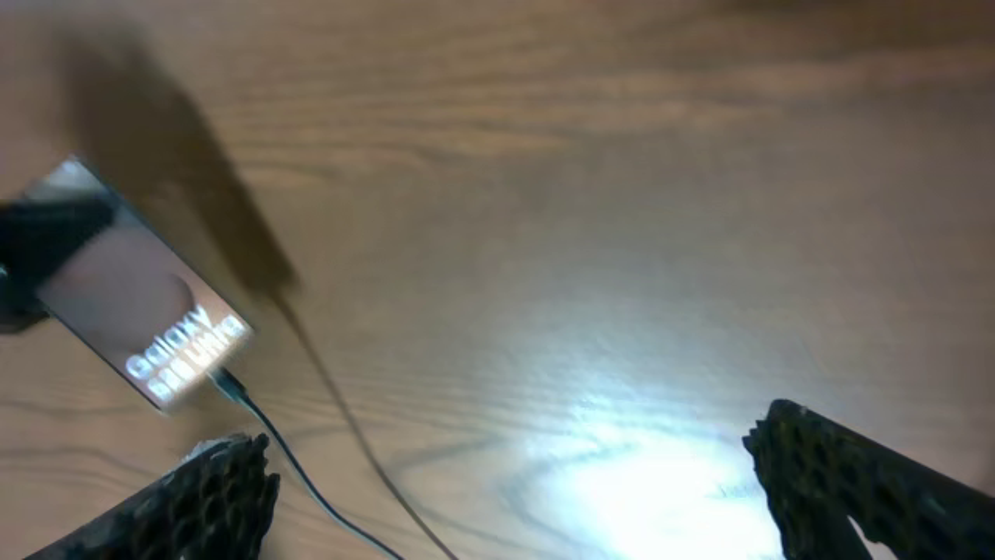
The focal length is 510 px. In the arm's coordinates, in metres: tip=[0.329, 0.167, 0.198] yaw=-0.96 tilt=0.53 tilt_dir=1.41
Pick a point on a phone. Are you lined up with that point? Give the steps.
Phone: at (122, 290)
Spot straight below the gripper: (636, 317)
Offset right in the image: about -0.307 m
Offset up in the image: about 0.010 m
Image right, in the arm's axes = (cos(yaw), sin(yaw)) = (cos(-0.96), sin(-0.96)) = (0.574, -0.819)
Image up, in the arm's axes = (-sin(yaw), cos(yaw)) = (0.819, 0.574)
Move = offset right * image right + offset up * image up = -0.307 * (0.574, -0.819) + 0.010 * (0.819, 0.574) = (-0.168, 0.257) m
Target = tip + move = (0.329, 0.167) + (-0.168, 0.257) = (0.161, 0.424) m
Distance to move = sqrt((-0.168)^2 + 0.257^2) = 0.307 m
Lined up (within 0.02 m)? 0.307 >= 0.02, so no
